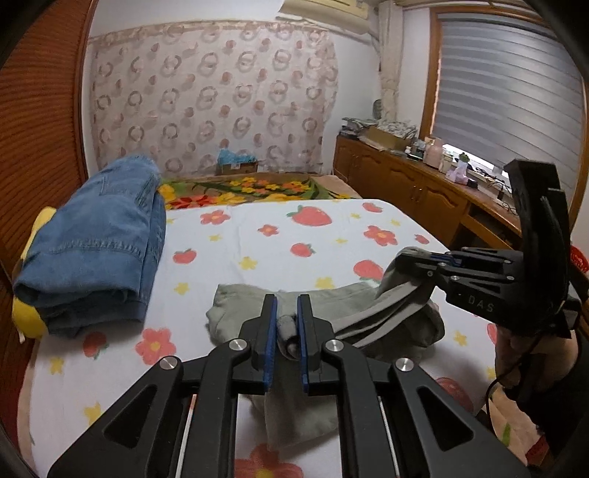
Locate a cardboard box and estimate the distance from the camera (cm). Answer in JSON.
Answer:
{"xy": [235, 165], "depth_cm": 167.7}

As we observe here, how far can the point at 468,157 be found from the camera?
3.847ft

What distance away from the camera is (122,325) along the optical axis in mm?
184

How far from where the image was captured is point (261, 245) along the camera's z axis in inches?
13.02

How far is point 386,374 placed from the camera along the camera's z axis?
64 mm

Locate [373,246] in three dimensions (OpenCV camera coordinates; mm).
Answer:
(139, -1, 356)

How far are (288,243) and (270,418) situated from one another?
0.248 metres

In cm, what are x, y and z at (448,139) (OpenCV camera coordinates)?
(131.8, -89.1, 138.0)

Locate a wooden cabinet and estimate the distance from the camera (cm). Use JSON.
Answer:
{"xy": [405, 184], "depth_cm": 144.1}

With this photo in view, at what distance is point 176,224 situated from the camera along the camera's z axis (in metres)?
0.355

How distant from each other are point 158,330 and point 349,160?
2.122m

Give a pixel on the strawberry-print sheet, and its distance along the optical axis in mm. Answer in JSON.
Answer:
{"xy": [280, 235], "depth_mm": 356}

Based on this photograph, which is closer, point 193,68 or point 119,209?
point 119,209

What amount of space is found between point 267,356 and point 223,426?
0.032 meters

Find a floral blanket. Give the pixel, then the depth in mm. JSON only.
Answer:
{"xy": [250, 187], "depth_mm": 1169}

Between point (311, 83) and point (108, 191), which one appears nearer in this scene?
point (108, 191)

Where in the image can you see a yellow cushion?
[25, 312]

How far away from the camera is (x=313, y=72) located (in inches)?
63.48

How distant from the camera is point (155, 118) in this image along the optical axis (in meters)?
1.432

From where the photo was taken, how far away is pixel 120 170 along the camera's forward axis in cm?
25.7

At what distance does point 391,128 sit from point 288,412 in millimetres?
2135
